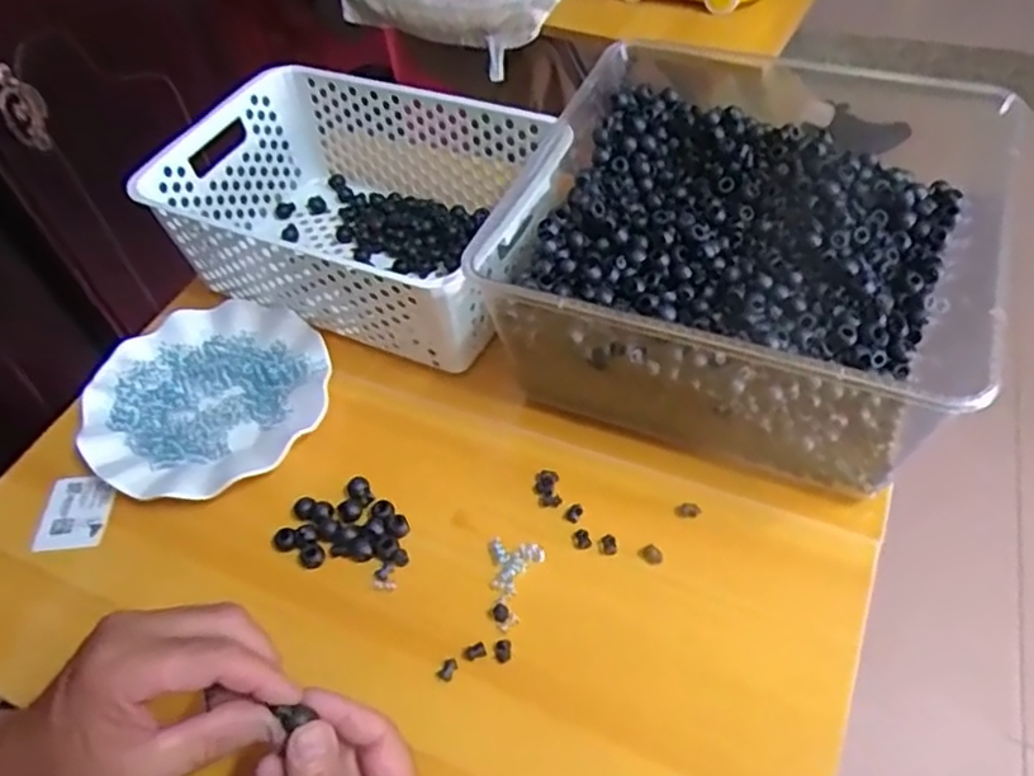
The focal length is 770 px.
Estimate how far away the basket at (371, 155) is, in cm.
64.9
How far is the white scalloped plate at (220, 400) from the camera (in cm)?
59.5
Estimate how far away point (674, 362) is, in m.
0.48
